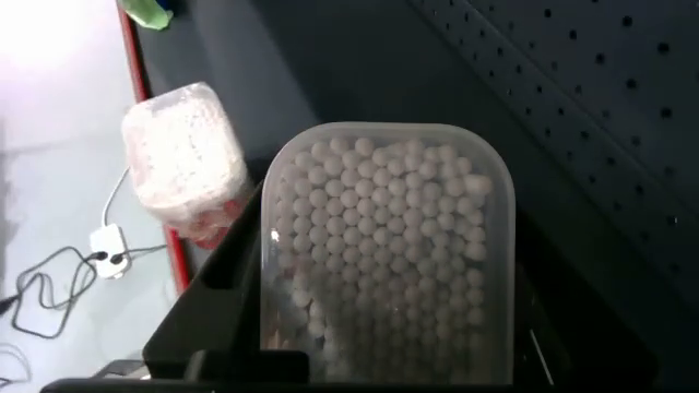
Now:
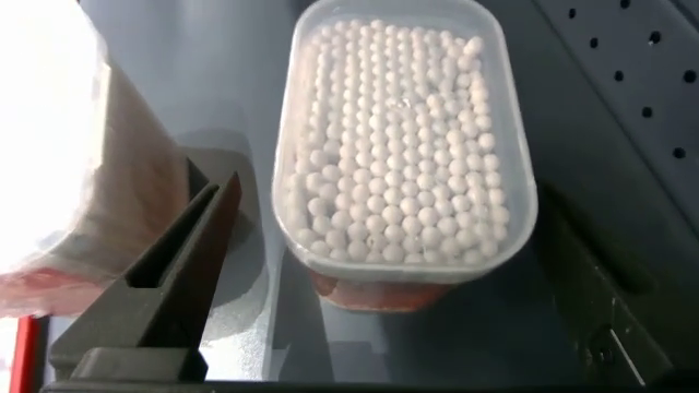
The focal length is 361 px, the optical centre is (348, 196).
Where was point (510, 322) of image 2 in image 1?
hidden
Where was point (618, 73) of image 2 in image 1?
[491, 74]
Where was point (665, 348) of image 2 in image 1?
on the gripper
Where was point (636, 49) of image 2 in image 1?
[493, 60]
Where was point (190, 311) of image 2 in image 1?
on the gripper
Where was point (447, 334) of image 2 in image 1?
hidden
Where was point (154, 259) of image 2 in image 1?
on the gripper
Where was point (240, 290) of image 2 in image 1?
hidden
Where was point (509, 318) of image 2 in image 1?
hidden
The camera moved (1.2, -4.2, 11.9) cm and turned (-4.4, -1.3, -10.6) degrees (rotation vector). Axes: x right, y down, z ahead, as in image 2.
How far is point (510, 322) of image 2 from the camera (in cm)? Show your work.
Same point in image 1: hidden, so can't triangulate
Depth ≈ 15.2 cm
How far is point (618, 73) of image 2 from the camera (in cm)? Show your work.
Same point in image 1: (491, 74)
Lens distortion: small
Without the rotation = (491, 74) rotated by (4.4, 1.3, 10.6) degrees = (528, 72)
Parallax in x = 528 - 618 = -90 px
Pixels from centre = 528 - 348 = 180 px
Depth = (focal length * move right - pixels from centre * move ahead) / parallax = (361 * 1.2 - 180 * 11.9) / (-90) = (433.2 - 2142) / (-90) = -1708.8 / (-90) = 19.0 cm
